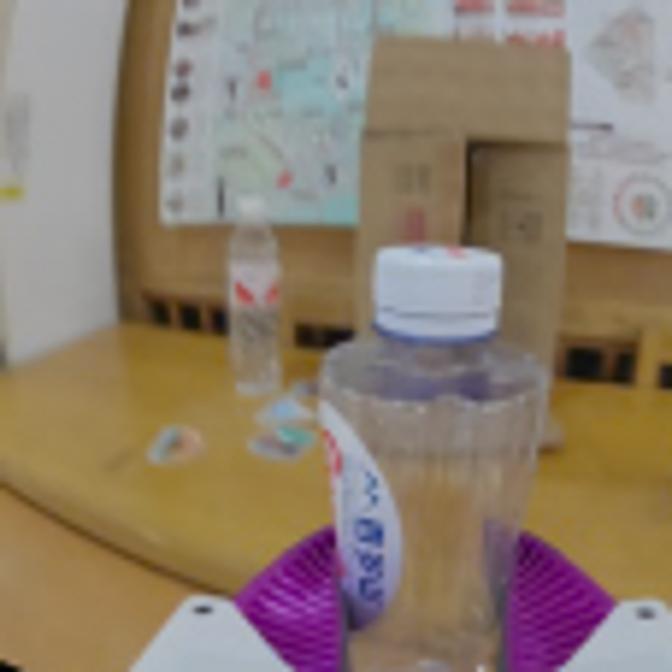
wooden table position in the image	(120, 468)
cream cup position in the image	can't see any cream cup
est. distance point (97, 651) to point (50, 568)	0.108m
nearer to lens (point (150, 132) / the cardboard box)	the cardboard box
